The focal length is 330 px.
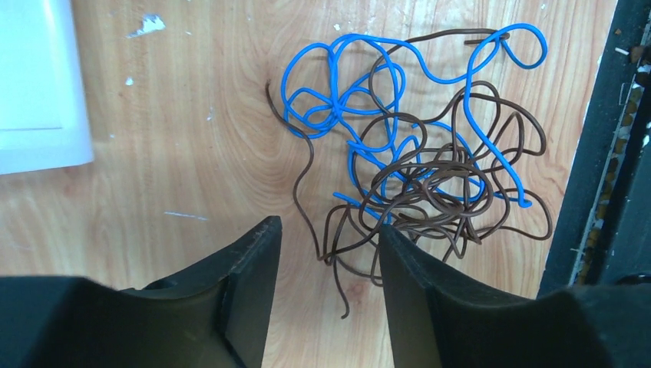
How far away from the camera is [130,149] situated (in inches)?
6.49

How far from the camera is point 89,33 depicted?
0.150m

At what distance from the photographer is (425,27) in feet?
0.527

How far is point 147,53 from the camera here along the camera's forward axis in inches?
6.07

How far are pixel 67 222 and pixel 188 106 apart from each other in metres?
0.090

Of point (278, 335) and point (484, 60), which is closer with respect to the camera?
point (484, 60)

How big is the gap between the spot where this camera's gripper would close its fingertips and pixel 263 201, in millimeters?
46

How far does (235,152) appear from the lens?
0.556 feet

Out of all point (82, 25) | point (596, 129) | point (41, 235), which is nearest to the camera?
point (82, 25)

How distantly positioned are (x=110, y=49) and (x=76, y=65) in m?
0.028

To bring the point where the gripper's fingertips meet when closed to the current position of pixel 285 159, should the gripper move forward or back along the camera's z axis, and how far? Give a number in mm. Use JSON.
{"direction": "forward", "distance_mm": 23}

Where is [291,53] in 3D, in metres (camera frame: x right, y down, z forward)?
(-0.019, -0.065, 0.159)

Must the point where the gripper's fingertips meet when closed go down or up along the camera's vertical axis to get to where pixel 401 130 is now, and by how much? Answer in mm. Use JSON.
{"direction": "up", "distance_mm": 48}

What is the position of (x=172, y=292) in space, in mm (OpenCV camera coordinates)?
(-32, 21, 66)

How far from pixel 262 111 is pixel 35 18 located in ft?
0.291

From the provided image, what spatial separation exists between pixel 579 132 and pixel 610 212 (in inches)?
2.45

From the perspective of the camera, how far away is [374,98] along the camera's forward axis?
16.4cm

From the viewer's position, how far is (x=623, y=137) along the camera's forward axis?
194 mm

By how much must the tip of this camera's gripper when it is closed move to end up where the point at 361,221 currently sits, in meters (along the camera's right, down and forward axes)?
(0.017, 0.000, 0.030)

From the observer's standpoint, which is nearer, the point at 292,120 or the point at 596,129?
the point at 292,120

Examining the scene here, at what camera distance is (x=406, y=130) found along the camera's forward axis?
17.3 centimetres

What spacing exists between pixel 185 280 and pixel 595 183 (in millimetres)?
239

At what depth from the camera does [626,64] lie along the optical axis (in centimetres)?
18.7

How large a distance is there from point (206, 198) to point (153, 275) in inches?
2.20

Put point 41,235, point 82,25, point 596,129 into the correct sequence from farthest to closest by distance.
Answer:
1. point 596,129
2. point 41,235
3. point 82,25

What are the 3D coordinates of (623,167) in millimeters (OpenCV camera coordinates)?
(175, -12, 195)
